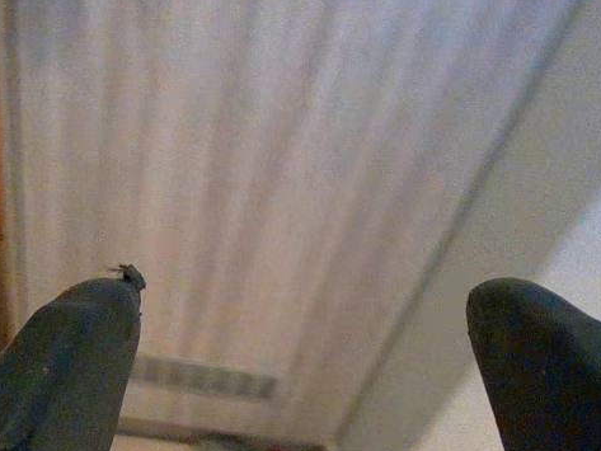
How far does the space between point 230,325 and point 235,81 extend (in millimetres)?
341

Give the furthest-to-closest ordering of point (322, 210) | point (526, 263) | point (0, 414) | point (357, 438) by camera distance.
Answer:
1. point (357, 438)
2. point (322, 210)
3. point (526, 263)
4. point (0, 414)

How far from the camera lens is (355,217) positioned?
24.44 inches

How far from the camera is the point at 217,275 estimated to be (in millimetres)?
652

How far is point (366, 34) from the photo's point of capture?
50.5cm

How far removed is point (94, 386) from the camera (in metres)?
0.072

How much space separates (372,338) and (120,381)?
686mm

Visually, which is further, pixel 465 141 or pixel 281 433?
pixel 281 433

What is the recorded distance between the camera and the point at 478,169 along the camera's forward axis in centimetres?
59.4

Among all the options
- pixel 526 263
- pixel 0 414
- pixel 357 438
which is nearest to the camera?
pixel 0 414

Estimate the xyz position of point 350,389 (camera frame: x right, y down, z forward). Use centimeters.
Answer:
(7.7, 25.8, 81.1)

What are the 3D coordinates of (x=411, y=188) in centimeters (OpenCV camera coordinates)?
(12.5, -4.2, 60.4)

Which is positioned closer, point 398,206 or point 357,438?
point 398,206

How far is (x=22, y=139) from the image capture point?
0.534 m

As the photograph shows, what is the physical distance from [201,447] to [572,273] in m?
0.625

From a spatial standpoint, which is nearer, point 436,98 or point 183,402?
point 436,98

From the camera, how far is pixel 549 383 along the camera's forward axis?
7.7cm

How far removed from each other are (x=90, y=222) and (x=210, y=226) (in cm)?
14.1

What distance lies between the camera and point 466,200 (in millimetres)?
613

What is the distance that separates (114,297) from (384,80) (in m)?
0.488

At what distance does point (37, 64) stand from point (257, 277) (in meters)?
0.344

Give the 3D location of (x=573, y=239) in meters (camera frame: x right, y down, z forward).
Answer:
(0.239, 0.013, 0.469)

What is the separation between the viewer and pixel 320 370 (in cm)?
78.0
